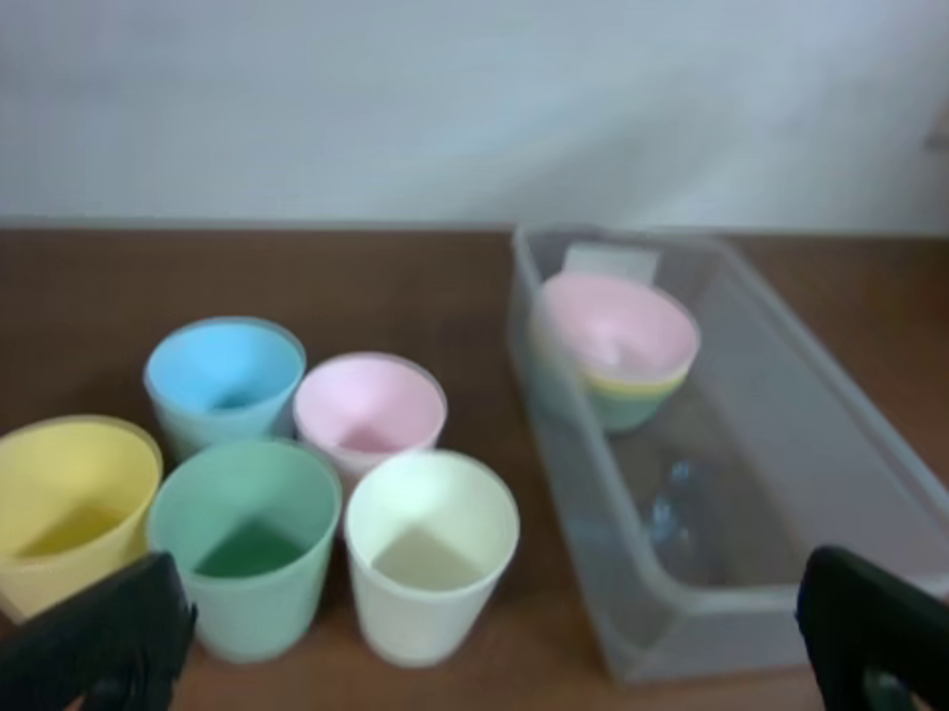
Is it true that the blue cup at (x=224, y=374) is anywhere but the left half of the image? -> no
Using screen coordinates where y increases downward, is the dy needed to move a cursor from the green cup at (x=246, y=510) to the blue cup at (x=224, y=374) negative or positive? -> negative
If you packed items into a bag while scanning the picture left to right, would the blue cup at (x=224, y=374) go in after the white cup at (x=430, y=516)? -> no
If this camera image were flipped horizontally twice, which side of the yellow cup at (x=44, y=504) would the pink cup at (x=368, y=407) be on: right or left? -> right
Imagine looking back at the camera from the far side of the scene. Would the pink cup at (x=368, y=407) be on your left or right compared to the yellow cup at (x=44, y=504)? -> left
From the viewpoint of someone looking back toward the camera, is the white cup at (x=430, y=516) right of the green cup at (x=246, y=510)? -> no
